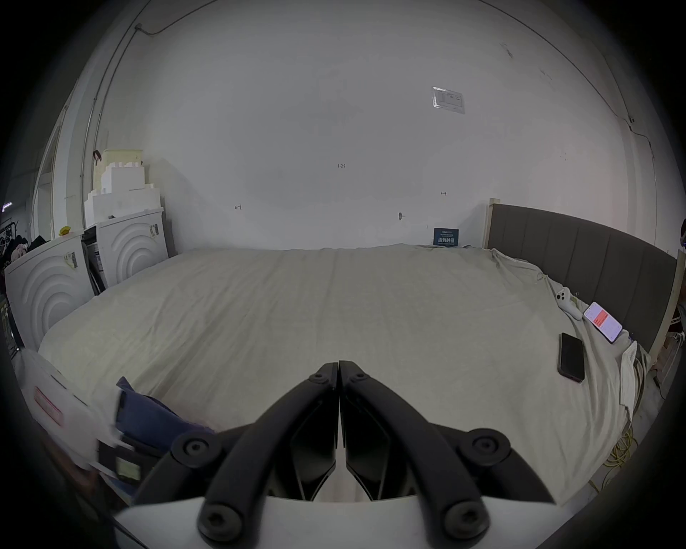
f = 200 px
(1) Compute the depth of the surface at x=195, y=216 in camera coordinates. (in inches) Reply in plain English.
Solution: Approximately 43.7 inches.
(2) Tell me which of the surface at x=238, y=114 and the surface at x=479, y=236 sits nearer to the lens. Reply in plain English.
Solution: That's the surface at x=238, y=114.
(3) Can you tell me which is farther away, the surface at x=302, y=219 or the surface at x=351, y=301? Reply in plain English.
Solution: The surface at x=302, y=219 is the farther one.
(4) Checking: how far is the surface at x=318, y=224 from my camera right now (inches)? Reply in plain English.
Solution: 44.8 inches from the camera.
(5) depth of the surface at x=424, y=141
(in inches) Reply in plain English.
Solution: Looks like 37.6 inches.
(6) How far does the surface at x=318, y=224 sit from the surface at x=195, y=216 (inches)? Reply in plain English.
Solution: About 33.9 inches.
